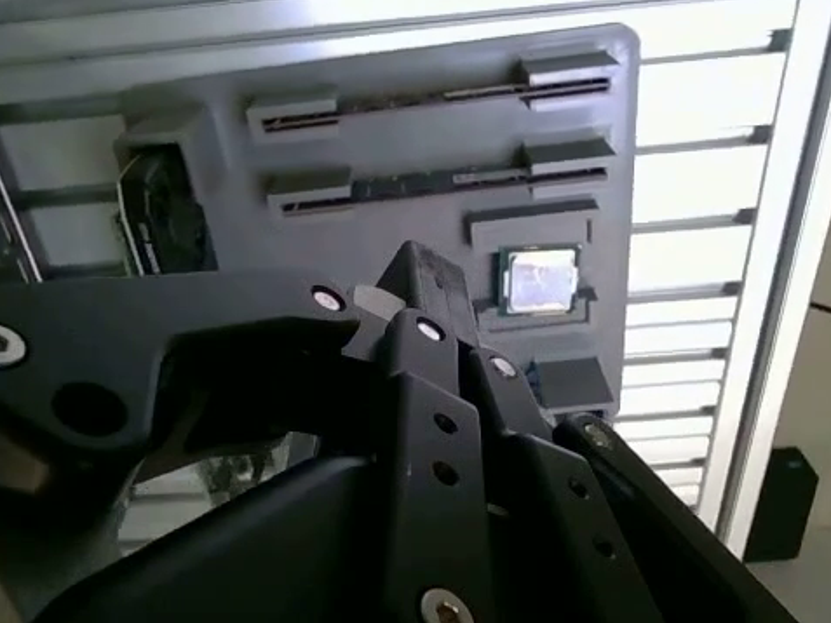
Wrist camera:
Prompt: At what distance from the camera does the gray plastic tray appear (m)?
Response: 0.299

